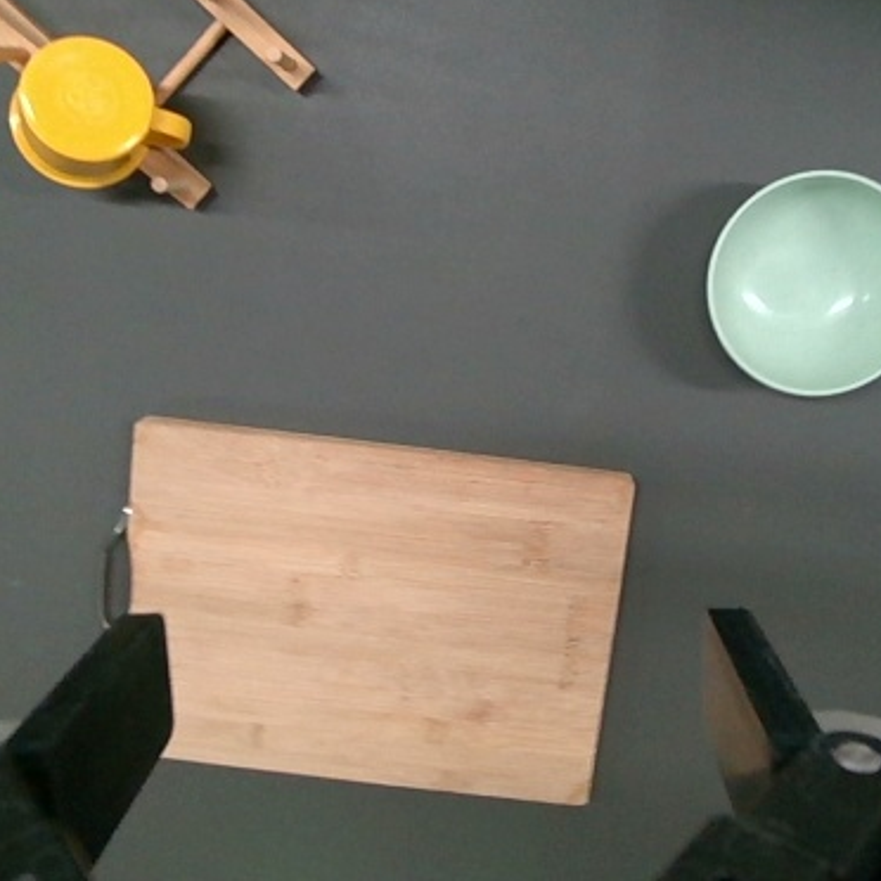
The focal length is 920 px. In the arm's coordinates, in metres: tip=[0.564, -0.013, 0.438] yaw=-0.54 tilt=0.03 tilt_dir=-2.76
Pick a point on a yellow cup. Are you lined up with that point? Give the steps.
Yellow cup: at (88, 121)
Going straight down, the gripper lands at: (493, 344)
Error right in the picture ≈ -0.209 m
Error up in the picture ≈ 0.136 m
Picture right, in the arm's axes = (cos(yaw), sin(yaw)) = (cos(-0.54), sin(-0.54)) = (0.858, -0.514)
Picture up, in the arm's axes = (-sin(yaw), cos(yaw)) = (0.514, 0.858)
Move = error right × picture right + error up × picture up = -0.209 × (0.858, -0.514) + 0.136 × (0.514, 0.858) = (-0.109, 0.224) m
Target = tip + move = (0.564, -0.013) + (-0.109, 0.224) = (0.455, 0.211) m
Distance to move = √((-0.109)² + 0.224²) = 0.249 m
Lined up (within 0.02 m)? 0.249 ≥ 0.02, so no
